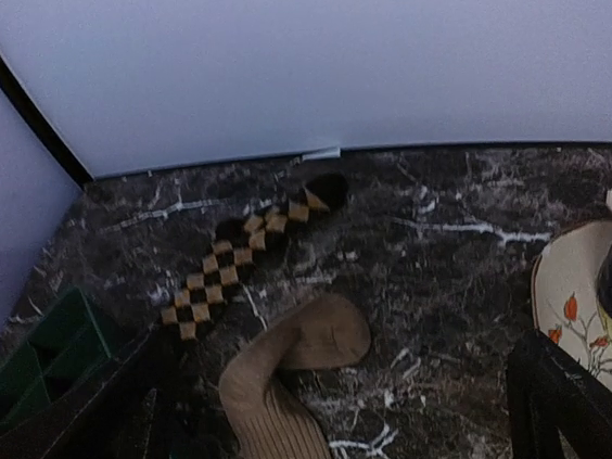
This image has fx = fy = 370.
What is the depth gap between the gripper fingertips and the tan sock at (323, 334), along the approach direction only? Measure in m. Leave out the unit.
0.166

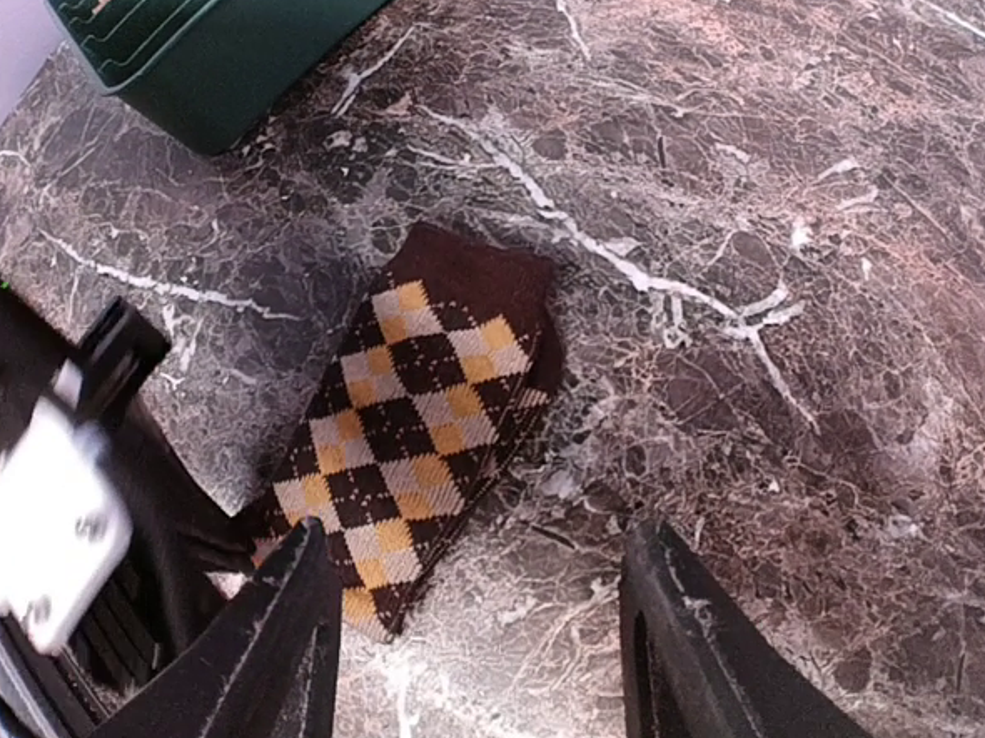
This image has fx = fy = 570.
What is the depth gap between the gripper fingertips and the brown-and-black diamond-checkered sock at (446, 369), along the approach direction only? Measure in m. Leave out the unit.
0.124

